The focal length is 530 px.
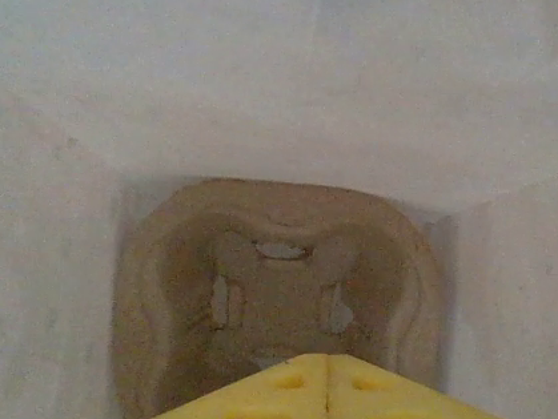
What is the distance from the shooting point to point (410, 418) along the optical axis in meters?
0.071

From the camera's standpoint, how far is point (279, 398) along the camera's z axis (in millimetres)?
75

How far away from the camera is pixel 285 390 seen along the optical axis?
77 mm

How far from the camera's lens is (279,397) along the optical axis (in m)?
0.075

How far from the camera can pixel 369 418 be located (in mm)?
70

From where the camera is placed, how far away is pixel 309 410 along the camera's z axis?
0.234 ft

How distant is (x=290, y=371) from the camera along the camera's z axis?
8.4 cm

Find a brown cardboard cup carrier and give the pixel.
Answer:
(279, 274)
